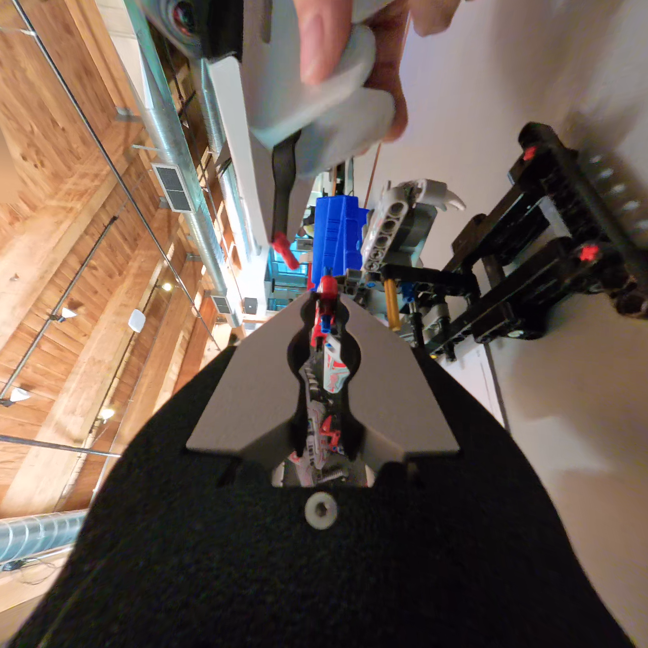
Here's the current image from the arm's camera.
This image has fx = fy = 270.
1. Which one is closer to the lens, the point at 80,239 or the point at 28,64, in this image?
Of the point at 80,239 and the point at 28,64, the lower depth value goes to the point at 28,64.
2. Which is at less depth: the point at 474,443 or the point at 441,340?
In this photo, of the point at 474,443 and the point at 441,340, the one closer to the camera is the point at 474,443.
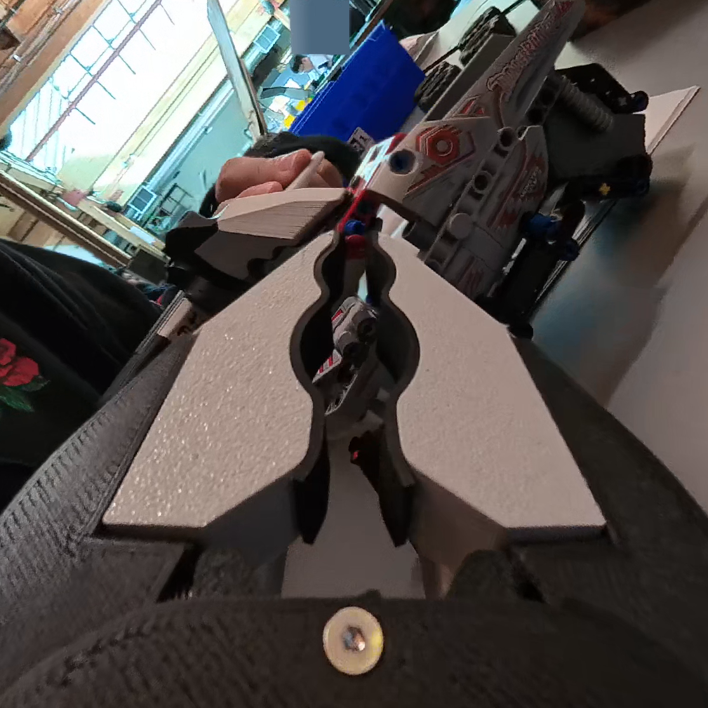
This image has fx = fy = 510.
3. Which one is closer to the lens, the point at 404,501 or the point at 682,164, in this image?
Of the point at 404,501 and the point at 682,164, the lower depth value goes to the point at 404,501.
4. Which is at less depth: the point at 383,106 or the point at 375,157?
In this photo, of the point at 383,106 and the point at 375,157, the one closer to the camera is the point at 375,157.
